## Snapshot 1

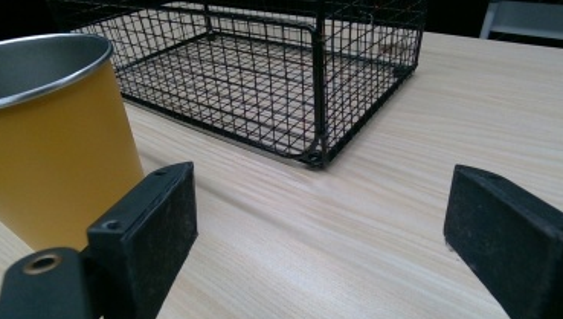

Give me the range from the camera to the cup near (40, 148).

about 128 millimetres

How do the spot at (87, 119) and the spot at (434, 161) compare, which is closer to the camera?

the spot at (87, 119)

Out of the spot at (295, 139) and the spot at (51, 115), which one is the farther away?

the spot at (295, 139)

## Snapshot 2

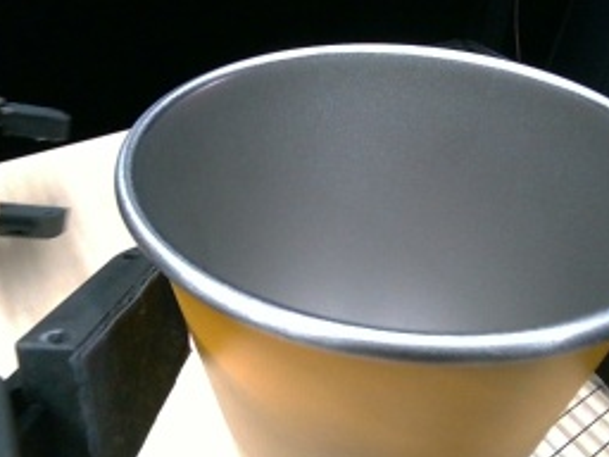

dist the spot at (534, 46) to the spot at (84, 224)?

about 1509 millimetres

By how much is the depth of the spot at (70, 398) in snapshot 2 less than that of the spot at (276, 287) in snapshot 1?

110 millimetres

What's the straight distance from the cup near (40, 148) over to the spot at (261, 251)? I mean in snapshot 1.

about 119 millimetres

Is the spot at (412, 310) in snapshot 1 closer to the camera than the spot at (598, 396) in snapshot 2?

yes

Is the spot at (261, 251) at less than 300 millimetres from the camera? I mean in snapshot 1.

yes

